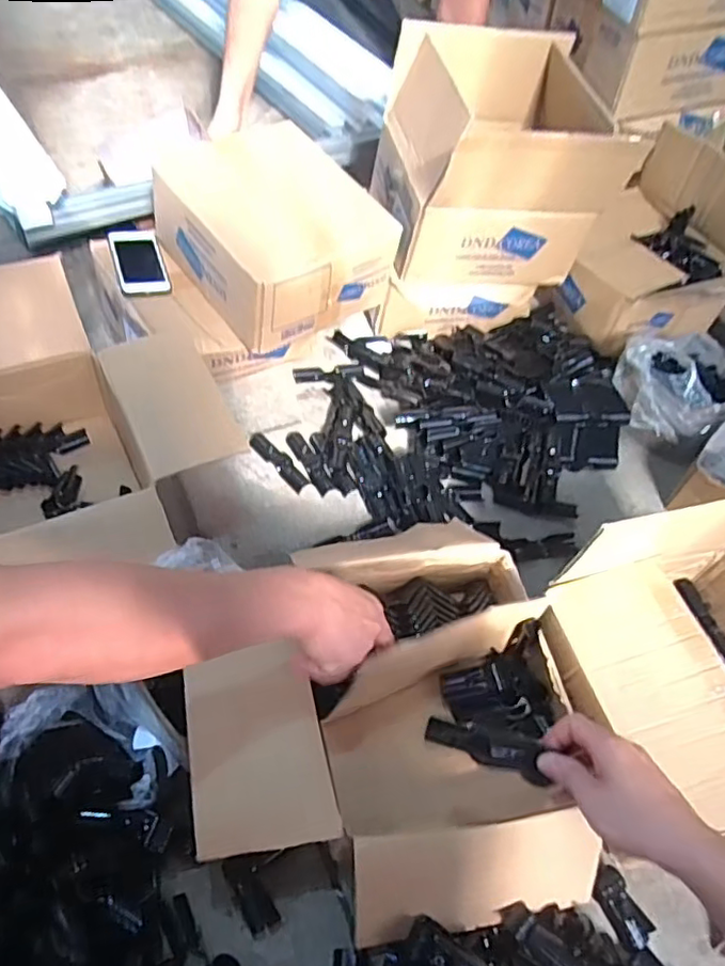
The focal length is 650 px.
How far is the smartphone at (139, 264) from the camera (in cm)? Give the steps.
Edge pixels: (139, 230), (139, 296)
Real span across the view ≈ 11.0 cm
Apparent span = 296 − 230 = 66 px
Distance = focal length × real span ÷ apparent span = 650 × 11.0 ÷ 66 = 108.3 cm
